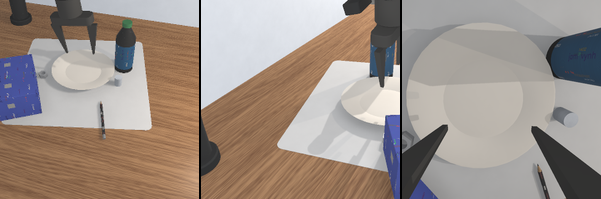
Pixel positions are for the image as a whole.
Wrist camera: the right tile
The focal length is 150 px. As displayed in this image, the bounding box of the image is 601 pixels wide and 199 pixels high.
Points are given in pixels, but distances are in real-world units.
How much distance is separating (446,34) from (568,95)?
208 mm

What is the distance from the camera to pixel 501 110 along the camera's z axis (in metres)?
0.240

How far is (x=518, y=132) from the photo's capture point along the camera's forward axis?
249 millimetres

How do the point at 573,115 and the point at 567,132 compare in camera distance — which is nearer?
the point at 573,115

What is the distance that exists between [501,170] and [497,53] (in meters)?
0.196

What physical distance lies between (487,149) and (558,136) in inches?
4.99

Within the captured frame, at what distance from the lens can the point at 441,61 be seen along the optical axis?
0.197 m

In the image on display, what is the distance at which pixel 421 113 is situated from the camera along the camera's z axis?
204 mm

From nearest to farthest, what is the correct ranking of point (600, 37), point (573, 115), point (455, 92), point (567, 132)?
point (600, 37)
point (455, 92)
point (573, 115)
point (567, 132)

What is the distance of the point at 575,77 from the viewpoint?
0.194 m

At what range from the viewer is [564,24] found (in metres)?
0.234

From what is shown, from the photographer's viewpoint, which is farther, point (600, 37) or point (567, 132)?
point (567, 132)

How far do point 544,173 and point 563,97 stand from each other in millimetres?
145

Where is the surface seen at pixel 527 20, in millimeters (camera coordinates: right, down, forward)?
(36, -112, 221)

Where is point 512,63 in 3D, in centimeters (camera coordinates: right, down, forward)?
(1.6, -5.2, 22.4)

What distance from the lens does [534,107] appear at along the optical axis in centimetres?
24.4

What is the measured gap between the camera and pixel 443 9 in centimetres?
19.4
